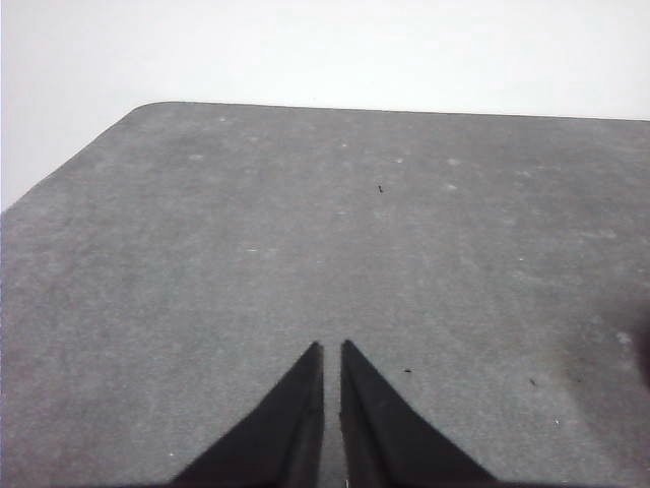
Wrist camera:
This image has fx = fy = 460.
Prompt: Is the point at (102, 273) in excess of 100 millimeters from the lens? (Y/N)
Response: Y

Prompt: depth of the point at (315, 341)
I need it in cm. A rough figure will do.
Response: It's about 29 centimeters away.

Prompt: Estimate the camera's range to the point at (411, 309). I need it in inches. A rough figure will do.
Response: I'd say 13 inches.

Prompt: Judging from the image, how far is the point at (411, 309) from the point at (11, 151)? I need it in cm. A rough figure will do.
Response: Somewhere around 72 centimeters.

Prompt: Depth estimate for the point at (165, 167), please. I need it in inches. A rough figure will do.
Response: The point at (165, 167) sits about 20 inches away.

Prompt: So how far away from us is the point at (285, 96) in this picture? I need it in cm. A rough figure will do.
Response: Depth: 70 centimeters.

